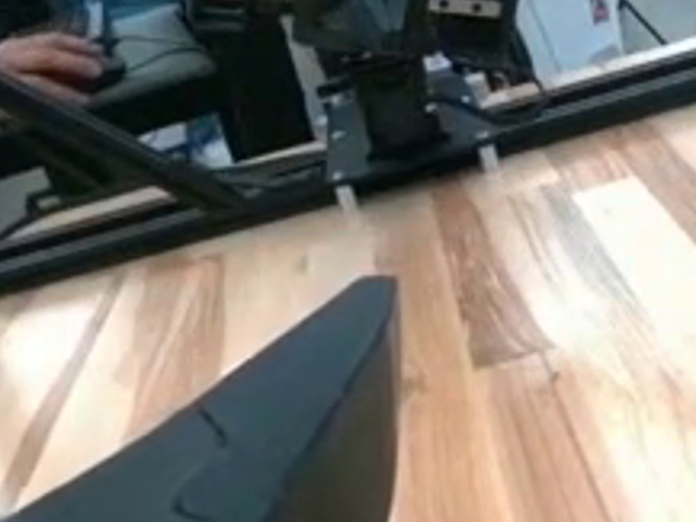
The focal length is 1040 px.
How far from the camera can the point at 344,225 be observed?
69.8cm

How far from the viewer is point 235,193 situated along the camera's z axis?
2.470 ft

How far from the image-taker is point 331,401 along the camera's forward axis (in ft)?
0.26

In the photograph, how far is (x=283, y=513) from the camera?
2.60 inches

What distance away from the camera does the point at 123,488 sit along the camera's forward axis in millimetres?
67

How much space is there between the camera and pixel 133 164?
2.584 feet

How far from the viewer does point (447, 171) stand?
2.402 feet

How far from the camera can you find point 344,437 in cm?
8.1
